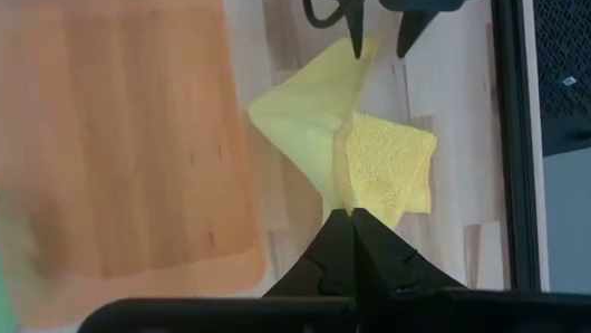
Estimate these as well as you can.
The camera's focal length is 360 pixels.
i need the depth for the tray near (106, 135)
328 mm
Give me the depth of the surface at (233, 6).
328 mm
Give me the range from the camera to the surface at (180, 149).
335 mm
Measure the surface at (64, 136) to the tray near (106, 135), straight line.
36 mm
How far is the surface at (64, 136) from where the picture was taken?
325 mm
